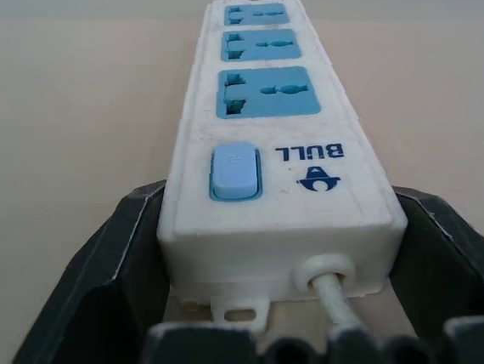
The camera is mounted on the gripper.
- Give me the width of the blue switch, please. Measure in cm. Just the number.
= 1.1
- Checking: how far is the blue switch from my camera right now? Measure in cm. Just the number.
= 7.8
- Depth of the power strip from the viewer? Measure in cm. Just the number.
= 7.7
